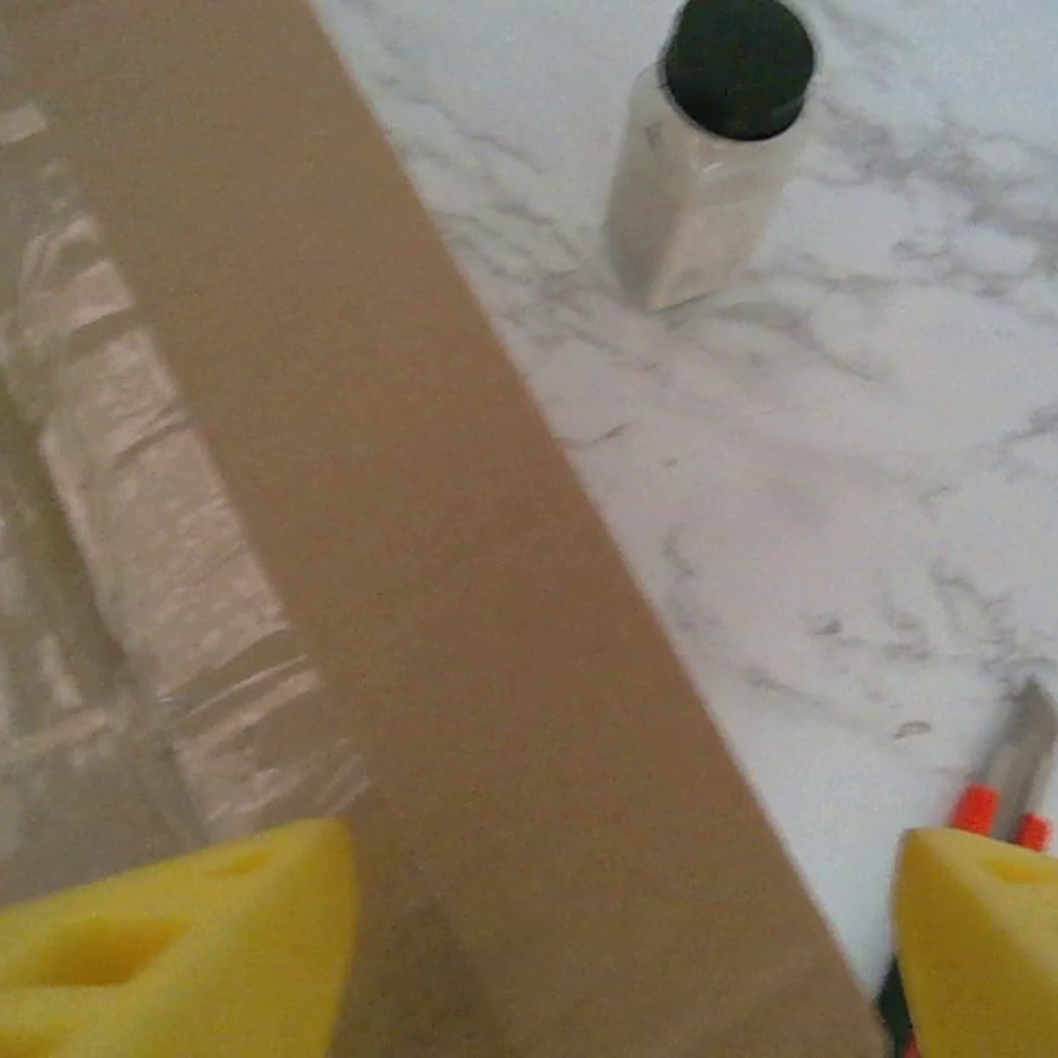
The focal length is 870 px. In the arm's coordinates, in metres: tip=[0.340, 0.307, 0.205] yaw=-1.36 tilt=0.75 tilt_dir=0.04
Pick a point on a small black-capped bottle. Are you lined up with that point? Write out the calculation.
Small black-capped bottle: at (708, 155)
Spot straight below the gripper: (533, 834)
Error right in the image ≈ 0.038 m
Error up in the image ≈ 0.185 m
Image right, in the arm's axes = (cos(yaw), sin(yaw)) = (cos(-1.36), sin(-1.36)) = (0.209, -0.978)
Image up, in the arm's axes = (-sin(yaw), cos(yaw)) = (0.978, 0.209)
Move = error right * image right + error up * image up = 0.038 * (0.209, -0.978) + 0.185 * (0.978, 0.209) = (0.189, 0.002) m
Goal = tip + move = (0.340, 0.307) + (0.189, 0.002) = (0.529, 0.309) m
Length of the move = sqrt(0.189^2 + 0.002^2) = 0.189 m
Lined up (within 0.02 m)? 0.189 >= 0.02, so no
